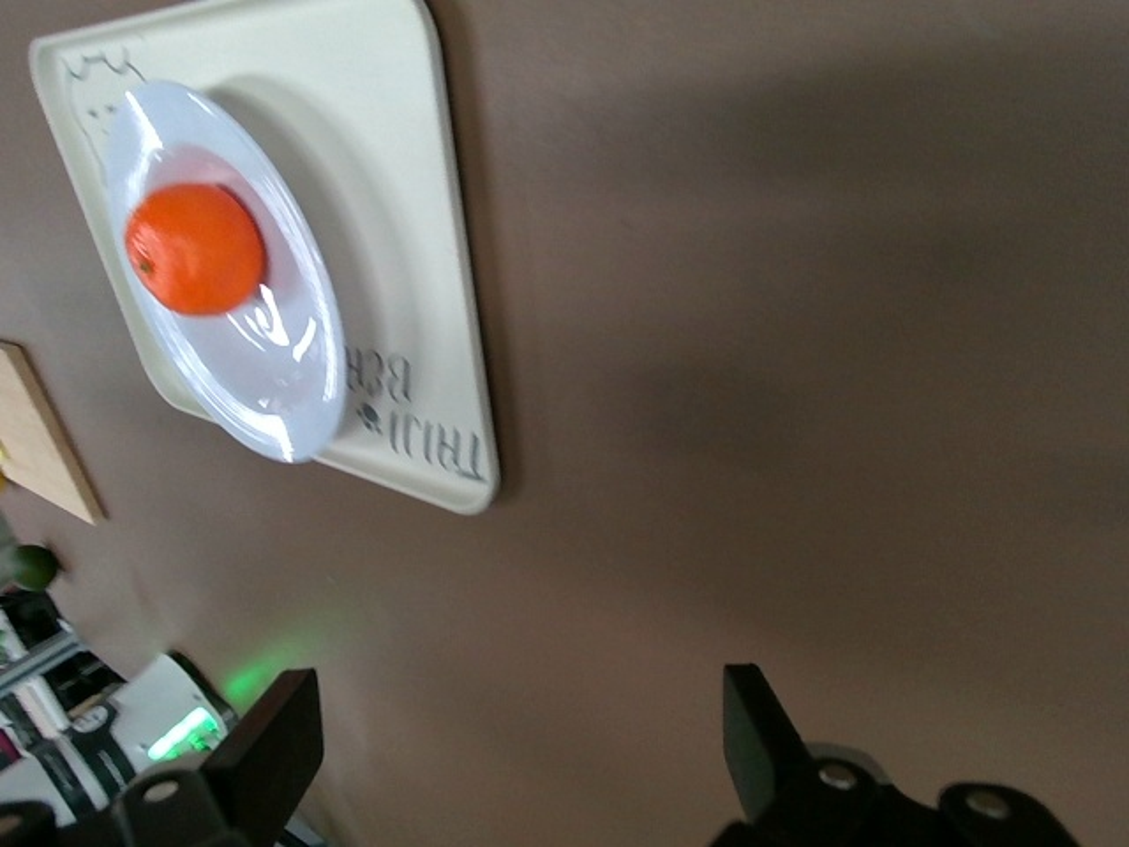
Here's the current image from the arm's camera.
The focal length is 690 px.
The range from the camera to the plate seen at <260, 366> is 47.2cm.
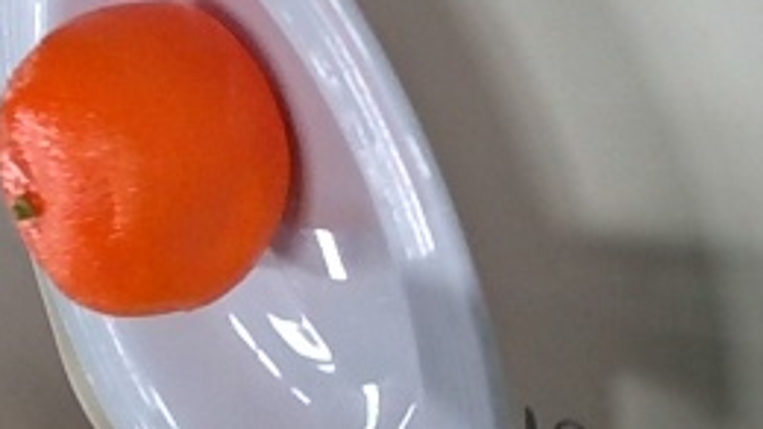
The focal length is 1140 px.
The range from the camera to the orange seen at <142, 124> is 24.2cm.
